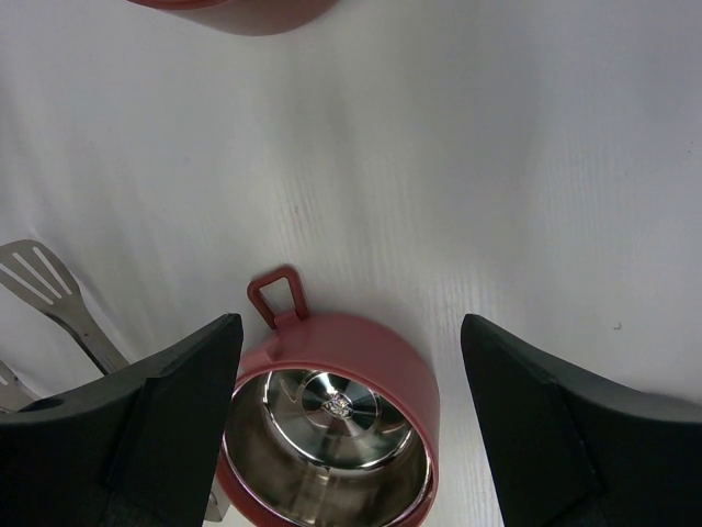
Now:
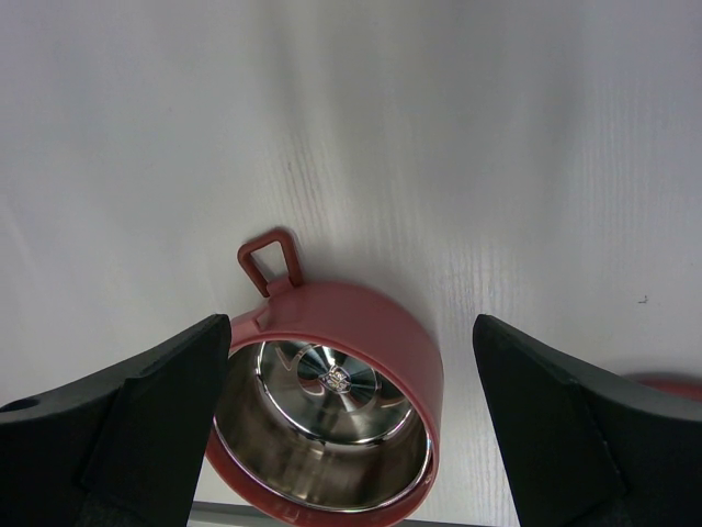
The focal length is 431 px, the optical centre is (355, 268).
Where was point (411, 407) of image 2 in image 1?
[411, 428]
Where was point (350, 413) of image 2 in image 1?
[353, 438]
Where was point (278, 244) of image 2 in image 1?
[285, 280]
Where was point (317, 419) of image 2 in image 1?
[322, 446]
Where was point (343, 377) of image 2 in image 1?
[346, 403]
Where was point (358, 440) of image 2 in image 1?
[361, 465]
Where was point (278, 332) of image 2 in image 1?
[283, 361]
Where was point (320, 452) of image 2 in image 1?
[326, 478]
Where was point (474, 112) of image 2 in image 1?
[460, 162]
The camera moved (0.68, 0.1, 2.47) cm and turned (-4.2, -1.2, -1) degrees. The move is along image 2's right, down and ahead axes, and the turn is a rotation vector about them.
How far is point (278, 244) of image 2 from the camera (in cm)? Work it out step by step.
Match in image 1: (285, 280)
Lens distortion: small
Corrected for the turn = (285, 280) rotated by (4.2, 1.2, 1) degrees = (294, 247)
Parallax in x = 294 - 278 = 16 px
Pixels from centre = 294 - 355 = -61 px
Depth = (focal length · move right - pixels from centre · move ahead) / parallax = (431 · 0.68 - (-61) · 2.47) / 16 = (293.08 - (-150.67)) / 16 = 443.75 / 16 = 27.7 cm
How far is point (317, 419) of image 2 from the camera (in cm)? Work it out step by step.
Match in image 1: (322, 446)
Lens distortion: small
Corrected for the turn = (322, 446) rotated by (4.2, 1.2, 1) degrees = (329, 409)
Parallax in x = 329 - 317 = 12 px
Pixels from centre = 329 - 355 = -26 px
Depth = (focal length · move right - pixels from centre · move ahead) / parallax = (431 · 0.68 - (-26) · 2.47) / 12 = (293.08 - (-64.22)) / 12 = 357.3 / 12 = 29.8 cm
